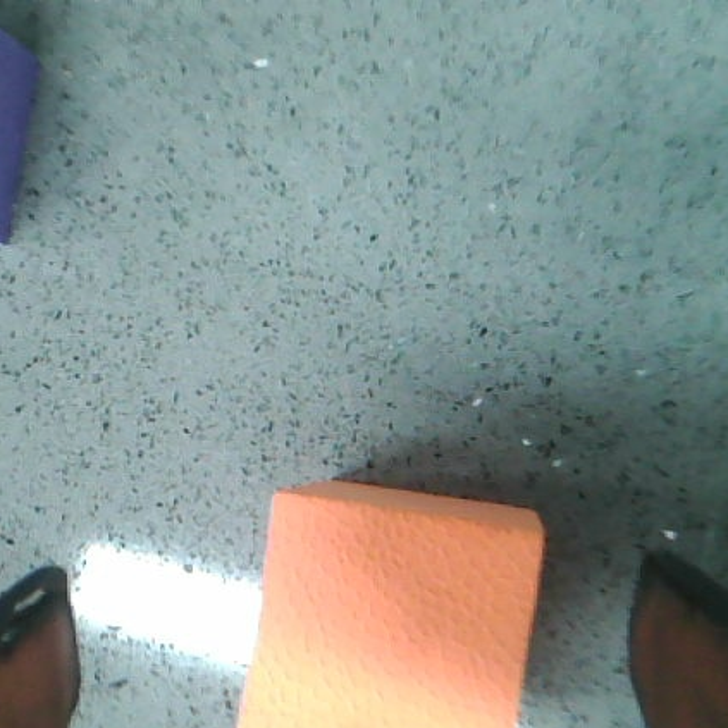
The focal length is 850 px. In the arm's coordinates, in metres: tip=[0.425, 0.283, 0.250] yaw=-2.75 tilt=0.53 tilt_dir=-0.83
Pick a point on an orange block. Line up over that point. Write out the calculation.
Orange block: pixel (384, 680)
Where the gripper would land: (431, 584)
Gap right in the picture ≈ -0.010 m
Gap up in the picture ≈ -0.020 m
Picture right, in the arm's axes = (cos(yaw), sin(yaw)) = (cos(-2.75), sin(-2.75)) = (-0.924, -0.382)
Picture up, in the arm's axes = (-sin(yaw), cos(yaw)) = (0.382, -0.924)
Move = gap right × picture right + gap up × picture up = -0.010 × (-0.924, -0.382) + (-0.020) × (0.382, -0.924) = (0.002, 0.022) m
Target = tip + move = (0.425, 0.283) + (0.002, 0.022) = (0.427, 0.305) m
Distance to move = √(0.002² + 0.022²) = 0.022 m
Lined up already (within 0.02 m)? 0.022 ≥ 0.02, so no
